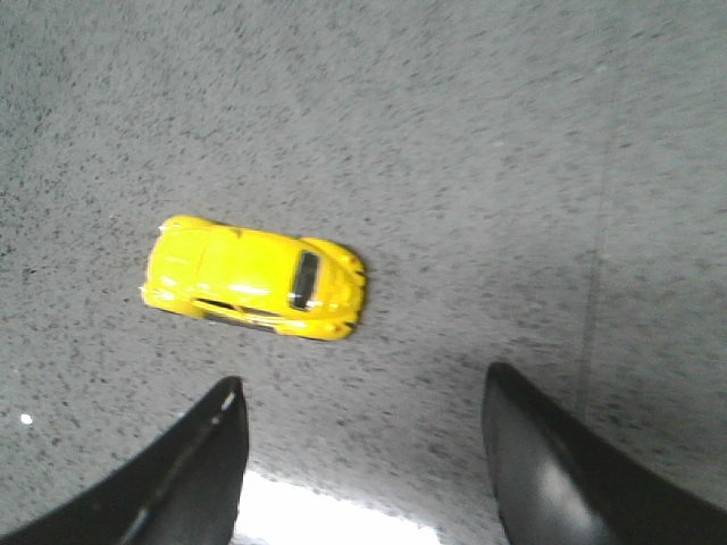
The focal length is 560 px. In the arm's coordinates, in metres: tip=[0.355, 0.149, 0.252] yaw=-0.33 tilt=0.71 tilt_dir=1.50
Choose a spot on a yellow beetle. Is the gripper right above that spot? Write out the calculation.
Yellow beetle: at (216, 271)
Where the gripper would land: (441, 429)
Error right in the picture ~ -0.092 m
Error up in the picture ~ 0.068 m
Picture right, in the arm's axes = (cos(yaw), sin(yaw)) = (cos(-0.33), sin(-0.33)) = (0.946, -0.324)
Picture up, in the arm's axes = (-sin(yaw), cos(yaw)) = (0.324, 0.946)
Move = error right * picture right + error up * picture up = -0.092 * (0.946, -0.324) + 0.068 * (0.324, 0.946) = (-0.065, 0.094) m
New position = tip + move = (0.355, 0.149) + (-0.065, 0.094) = (0.290, 0.243) m
Length of the move = sqrt((-0.065)**2 + 0.094**2) = 0.114 m
Lined up (within 0.02 m)? 0.114 >= 0.02, so no
